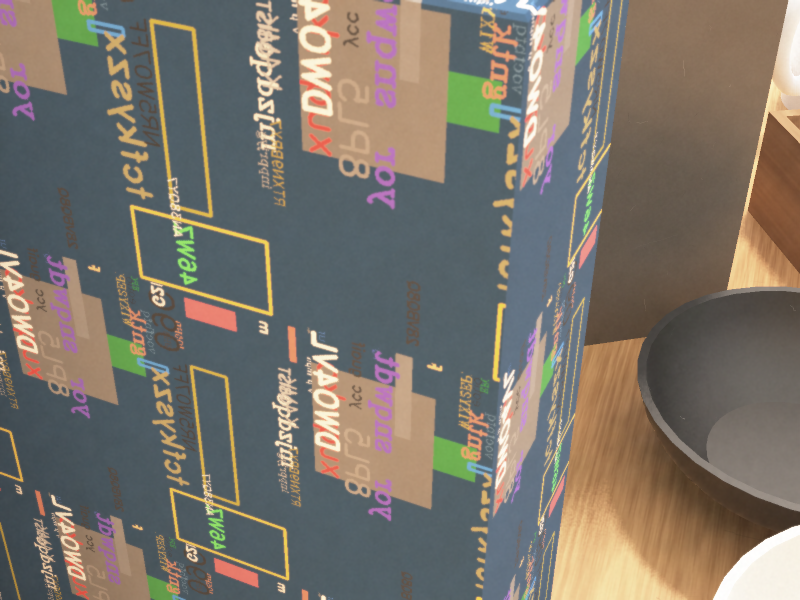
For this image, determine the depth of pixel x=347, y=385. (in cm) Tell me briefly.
Maybe 21.9 cm.
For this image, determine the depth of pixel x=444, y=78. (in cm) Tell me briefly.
Maybe 17.5 cm.
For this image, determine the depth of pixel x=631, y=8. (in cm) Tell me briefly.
Maybe 38.2 cm.
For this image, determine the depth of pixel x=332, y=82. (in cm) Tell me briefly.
Maybe 18.4 cm.
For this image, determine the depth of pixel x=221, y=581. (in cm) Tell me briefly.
Maybe 27.0 cm.
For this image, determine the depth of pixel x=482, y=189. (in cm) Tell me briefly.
Maybe 18.3 cm.
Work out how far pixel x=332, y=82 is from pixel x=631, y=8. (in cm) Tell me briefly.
approx 22.4 cm
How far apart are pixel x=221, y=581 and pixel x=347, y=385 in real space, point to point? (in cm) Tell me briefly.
About 7.7 cm, straight-line.
